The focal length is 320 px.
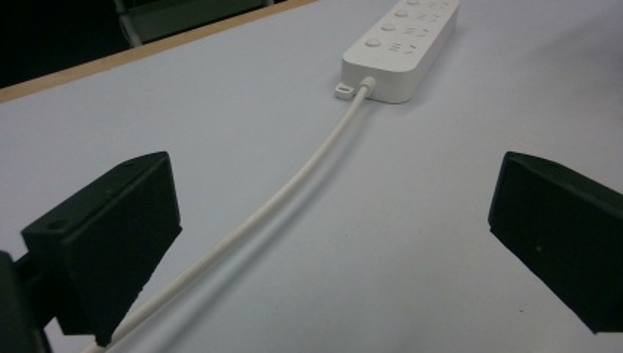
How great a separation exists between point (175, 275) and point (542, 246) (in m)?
0.175

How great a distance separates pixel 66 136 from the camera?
0.286m

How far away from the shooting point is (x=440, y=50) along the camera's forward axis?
0.341m

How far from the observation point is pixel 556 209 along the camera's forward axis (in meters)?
0.071

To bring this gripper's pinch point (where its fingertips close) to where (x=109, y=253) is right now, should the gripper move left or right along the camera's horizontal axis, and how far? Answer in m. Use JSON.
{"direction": "left", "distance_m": 0.045}

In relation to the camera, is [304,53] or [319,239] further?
[304,53]

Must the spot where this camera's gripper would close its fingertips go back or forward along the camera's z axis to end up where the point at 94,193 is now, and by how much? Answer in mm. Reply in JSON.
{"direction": "back", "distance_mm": 40}

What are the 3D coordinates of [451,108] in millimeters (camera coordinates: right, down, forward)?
(123, -60, 279)

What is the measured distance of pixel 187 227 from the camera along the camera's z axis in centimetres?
20.5

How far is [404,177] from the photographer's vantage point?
8.83 inches

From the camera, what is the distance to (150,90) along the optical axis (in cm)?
33.6

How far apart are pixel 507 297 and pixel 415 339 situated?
5.3 centimetres

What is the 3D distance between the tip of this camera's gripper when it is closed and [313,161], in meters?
0.108

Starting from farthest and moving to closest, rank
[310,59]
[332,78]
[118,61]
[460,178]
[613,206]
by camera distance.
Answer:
[118,61]
[310,59]
[332,78]
[460,178]
[613,206]

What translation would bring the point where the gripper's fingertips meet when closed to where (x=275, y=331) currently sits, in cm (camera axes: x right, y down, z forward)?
(-2.3, 8.1, 4.9)

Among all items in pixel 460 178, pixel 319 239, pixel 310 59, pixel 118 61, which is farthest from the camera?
pixel 118 61

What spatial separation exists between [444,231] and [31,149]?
33.9cm

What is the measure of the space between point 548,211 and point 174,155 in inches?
9.88

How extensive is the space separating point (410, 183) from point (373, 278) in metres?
0.078

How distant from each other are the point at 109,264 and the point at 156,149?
0.735 ft

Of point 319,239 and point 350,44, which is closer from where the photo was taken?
point 319,239

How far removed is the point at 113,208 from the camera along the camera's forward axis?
0.213 feet

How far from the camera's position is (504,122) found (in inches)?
10.22

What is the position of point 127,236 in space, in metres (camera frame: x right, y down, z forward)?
(-0.040, 0.013, 0.069)

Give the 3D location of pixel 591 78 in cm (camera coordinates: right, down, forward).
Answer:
(26.2, -9.2, 29.7)

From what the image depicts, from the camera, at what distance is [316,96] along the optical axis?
1.008 ft

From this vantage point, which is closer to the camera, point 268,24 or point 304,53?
point 304,53
